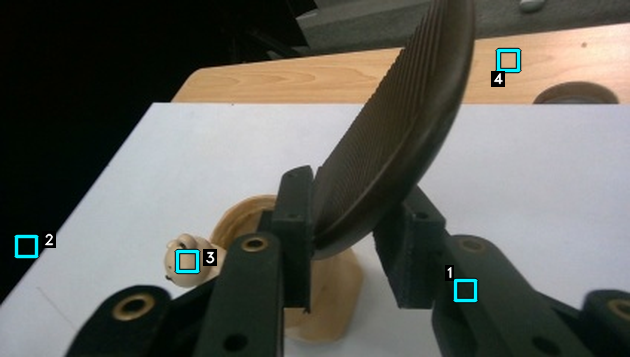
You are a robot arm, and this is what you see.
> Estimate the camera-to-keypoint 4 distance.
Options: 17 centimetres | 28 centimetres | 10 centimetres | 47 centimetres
28 centimetres
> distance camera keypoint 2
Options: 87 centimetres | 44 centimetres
87 centimetres
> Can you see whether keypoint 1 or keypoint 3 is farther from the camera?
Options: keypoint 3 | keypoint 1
keypoint 3
